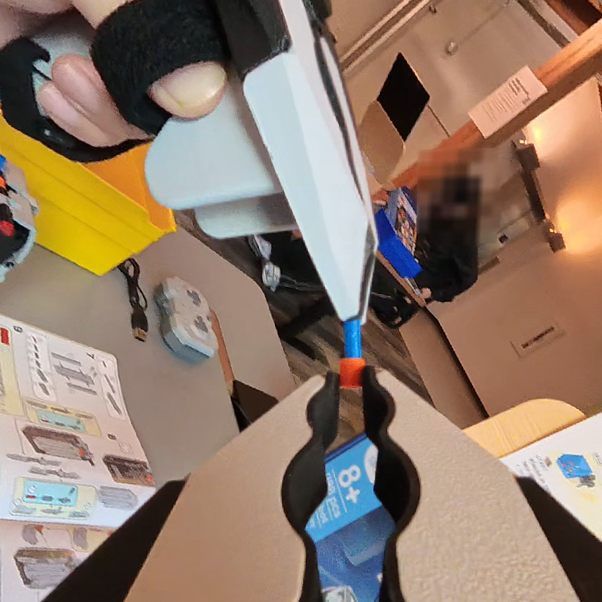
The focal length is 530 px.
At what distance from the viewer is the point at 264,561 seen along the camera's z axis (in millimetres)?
73

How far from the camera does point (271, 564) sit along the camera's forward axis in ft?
0.236

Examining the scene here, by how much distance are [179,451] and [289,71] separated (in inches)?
17.50

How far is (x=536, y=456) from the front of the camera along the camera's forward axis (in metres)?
0.464

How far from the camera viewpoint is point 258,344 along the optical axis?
2.720ft

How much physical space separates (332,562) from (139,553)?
1.187 ft

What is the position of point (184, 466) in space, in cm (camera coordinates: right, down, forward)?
(-11.3, 16.9, 51.3)

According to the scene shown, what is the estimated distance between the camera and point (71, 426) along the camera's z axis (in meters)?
0.426

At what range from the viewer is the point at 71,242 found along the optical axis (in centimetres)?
56.6

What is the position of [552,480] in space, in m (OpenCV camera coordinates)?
(0.234, 0.170, 0.449)

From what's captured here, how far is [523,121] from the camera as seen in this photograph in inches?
142.71

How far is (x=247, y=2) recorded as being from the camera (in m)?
0.148

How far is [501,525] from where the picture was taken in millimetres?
76

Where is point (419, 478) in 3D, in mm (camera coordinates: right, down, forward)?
(21, 32, 88)
